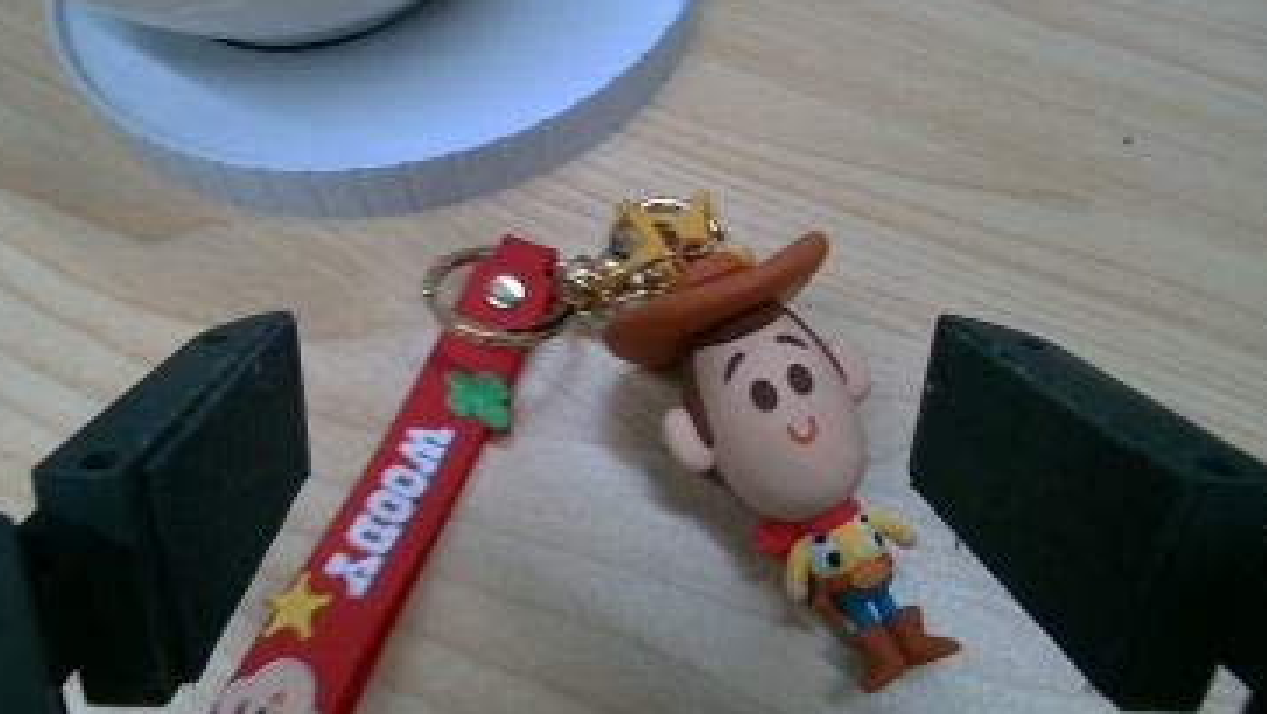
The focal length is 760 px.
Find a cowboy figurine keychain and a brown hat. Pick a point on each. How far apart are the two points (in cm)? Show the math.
Cowboy figurine keychain: at (764, 425), depth: about 11.7 cm
Brown hat: at (722, 288), depth: about 11.8 cm
Gap across the image: about 2.2 cm
Depth gap = 11.8 - 11.7 = 0.1 cm
Total distance = sqrt(gap across the image^2 + depth gap^2) = sqrt(2.2^2 + 0.1^2) = 2.2 cm
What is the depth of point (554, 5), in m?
0.18
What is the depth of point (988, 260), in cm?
15.6
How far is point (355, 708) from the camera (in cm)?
11.8
